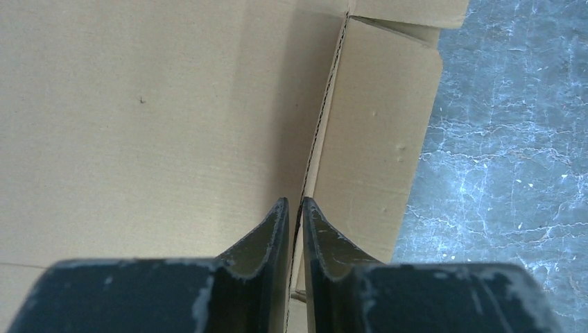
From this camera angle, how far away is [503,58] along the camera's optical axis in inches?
7.77

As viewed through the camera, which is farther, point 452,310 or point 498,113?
point 498,113

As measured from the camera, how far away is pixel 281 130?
0.645 feet

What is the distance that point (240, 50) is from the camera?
0.607 ft

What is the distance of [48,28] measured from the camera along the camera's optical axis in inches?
7.07

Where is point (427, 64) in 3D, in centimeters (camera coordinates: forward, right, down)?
(18.4, 7.9, -6.4)

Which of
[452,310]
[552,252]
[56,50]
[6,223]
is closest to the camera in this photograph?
[452,310]

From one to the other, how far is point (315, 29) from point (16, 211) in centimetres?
23.4

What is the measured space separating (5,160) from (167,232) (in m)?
0.114

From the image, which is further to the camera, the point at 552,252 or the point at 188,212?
the point at 552,252

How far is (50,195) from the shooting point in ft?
0.658

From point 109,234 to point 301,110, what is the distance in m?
0.158

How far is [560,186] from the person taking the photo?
22.1 cm

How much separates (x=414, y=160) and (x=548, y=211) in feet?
0.403

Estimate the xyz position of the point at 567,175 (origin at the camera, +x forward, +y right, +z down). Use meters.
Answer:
(0.219, 0.198, 0.006)

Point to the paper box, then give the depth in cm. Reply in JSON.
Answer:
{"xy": [139, 125], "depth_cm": 19.3}

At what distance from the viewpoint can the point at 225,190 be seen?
0.668 feet

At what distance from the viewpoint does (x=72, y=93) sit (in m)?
0.187
